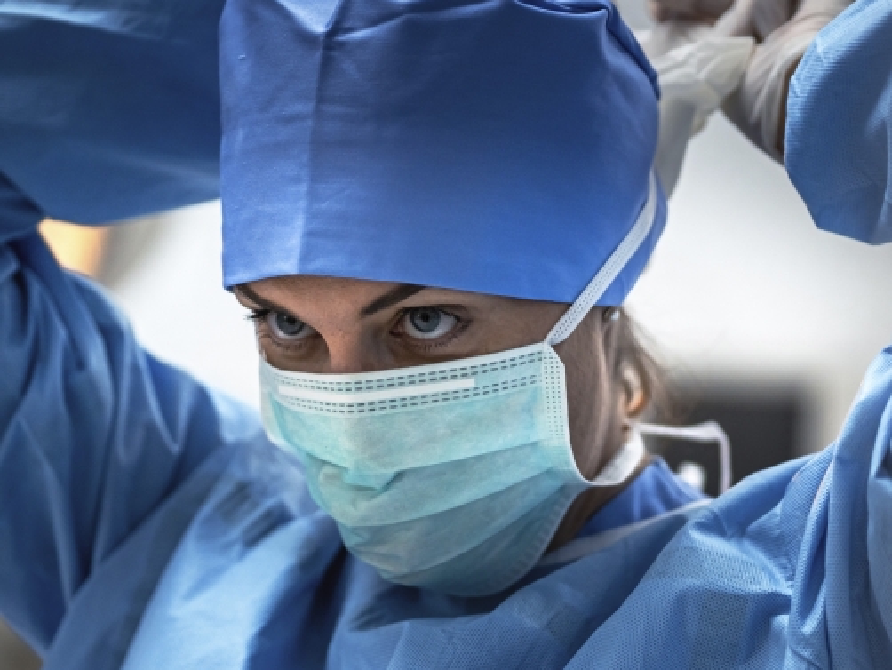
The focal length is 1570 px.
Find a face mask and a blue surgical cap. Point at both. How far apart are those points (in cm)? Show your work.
Face mask: at (446, 454), depth ~ 76.2 cm
Blue surgical cap: at (430, 121), depth ~ 73.7 cm
Difference in the image plane ~ 15.8 cm
Depth difference = 76.2 - 73.7 = 2.5 cm
Total distance = sqrt(difference in the image plane**2 + depth difference**2) = sqrt(15.8**2 + 2.5**2) = 16.0 cm
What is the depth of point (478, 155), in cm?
74.4
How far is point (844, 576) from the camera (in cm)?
68.4
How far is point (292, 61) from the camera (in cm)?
74.7
